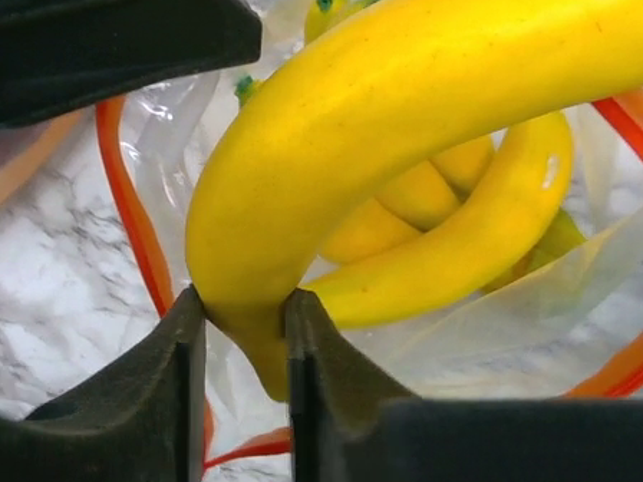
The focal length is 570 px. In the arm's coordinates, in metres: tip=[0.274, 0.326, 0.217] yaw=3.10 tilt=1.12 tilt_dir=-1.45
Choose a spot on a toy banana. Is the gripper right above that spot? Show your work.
Toy banana: at (455, 66)
Spot straight below the gripper: (249, 300)
Error right in the picture ~ 0.055 m
Error up in the picture ~ 0.035 m
Picture right, in the arm's axes = (cos(yaw), sin(yaw)) = (cos(3.10), sin(3.10)) = (-0.999, 0.042)
Picture up, in the arm's axes = (-sin(yaw), cos(yaw)) = (-0.042, -0.999)
Move = error right * picture right + error up * picture up = 0.055 * (-0.999, 0.042) + 0.035 * (-0.042, -0.999) = (-0.056, -0.033) m
New position = tip + move = (0.274, 0.326) + (-0.056, -0.033) = (0.218, 0.293) m
Distance to move = sqrt((-0.056)**2 + (-0.033)**2) = 0.065 m
Lined up (within 0.02 m)? 0.065 >= 0.02, so no
